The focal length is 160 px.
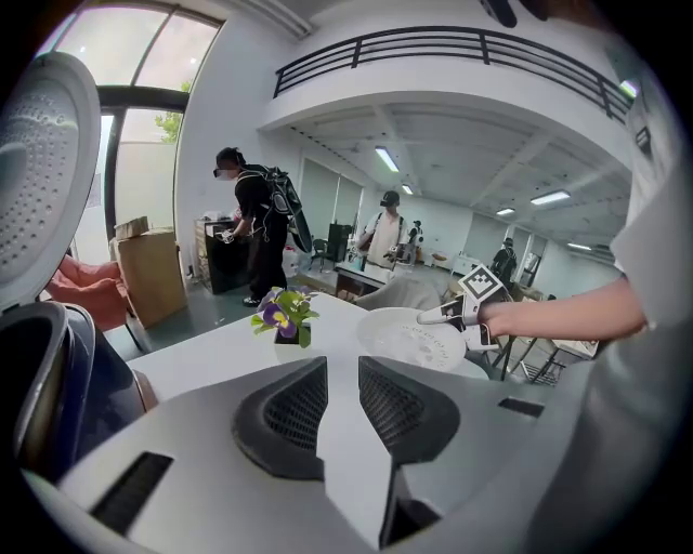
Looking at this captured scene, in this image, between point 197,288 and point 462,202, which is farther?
point 462,202

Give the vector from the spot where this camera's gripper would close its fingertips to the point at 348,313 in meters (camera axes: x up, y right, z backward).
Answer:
(-0.064, 0.013, -0.415)

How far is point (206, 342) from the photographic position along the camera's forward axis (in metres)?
0.299

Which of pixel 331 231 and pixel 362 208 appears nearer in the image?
pixel 331 231

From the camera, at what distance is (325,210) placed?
4.466m

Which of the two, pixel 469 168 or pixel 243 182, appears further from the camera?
pixel 469 168

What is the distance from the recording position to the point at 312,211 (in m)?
4.041

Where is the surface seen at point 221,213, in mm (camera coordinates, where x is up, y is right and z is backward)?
(792, -1485, -1687)

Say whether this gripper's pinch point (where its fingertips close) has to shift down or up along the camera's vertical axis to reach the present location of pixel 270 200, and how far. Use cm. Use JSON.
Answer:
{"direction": "up", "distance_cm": 69.8}

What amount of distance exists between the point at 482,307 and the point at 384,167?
4995 mm

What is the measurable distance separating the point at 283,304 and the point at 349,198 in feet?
18.645

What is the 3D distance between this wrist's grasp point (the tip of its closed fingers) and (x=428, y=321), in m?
0.292

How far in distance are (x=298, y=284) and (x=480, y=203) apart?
5754mm

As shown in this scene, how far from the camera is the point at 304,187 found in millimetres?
3528

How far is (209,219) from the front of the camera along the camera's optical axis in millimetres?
1587

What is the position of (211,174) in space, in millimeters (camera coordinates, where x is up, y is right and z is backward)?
(1541, -1940, -1822)

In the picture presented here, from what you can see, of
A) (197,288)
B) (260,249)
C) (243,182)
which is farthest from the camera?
(197,288)

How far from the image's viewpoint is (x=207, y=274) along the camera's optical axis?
164.1cm

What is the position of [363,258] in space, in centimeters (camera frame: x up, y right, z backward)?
(20.9, 23.3, -173.7)

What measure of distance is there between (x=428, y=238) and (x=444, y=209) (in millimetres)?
1143

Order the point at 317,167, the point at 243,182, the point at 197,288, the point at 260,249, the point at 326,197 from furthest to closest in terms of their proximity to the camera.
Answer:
the point at 326,197, the point at 317,167, the point at 197,288, the point at 260,249, the point at 243,182

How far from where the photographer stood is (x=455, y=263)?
4.966 meters

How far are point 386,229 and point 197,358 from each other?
196.1cm

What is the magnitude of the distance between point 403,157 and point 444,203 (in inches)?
103.92

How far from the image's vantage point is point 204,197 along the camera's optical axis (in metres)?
1.867

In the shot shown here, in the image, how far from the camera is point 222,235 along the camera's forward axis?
130.6 cm

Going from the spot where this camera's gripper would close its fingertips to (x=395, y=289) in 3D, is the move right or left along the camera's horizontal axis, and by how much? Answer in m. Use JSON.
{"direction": "right", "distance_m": 0.292}
